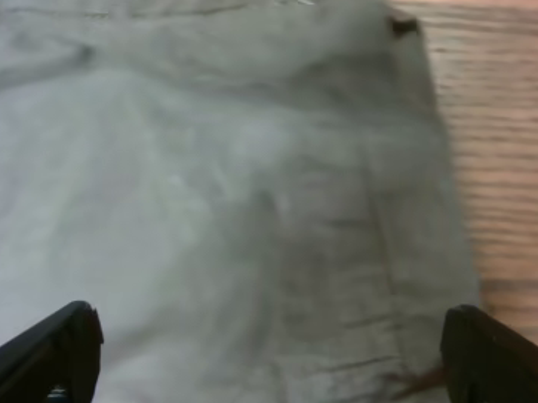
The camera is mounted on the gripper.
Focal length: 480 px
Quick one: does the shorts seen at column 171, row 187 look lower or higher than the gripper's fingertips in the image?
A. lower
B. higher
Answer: B
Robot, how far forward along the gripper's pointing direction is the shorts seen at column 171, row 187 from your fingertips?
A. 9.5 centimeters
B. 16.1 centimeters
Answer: A
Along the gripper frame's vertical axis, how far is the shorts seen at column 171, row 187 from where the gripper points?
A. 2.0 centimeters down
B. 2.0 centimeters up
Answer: A
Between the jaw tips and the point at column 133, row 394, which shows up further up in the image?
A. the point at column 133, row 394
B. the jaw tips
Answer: B
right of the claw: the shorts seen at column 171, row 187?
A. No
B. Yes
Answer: A
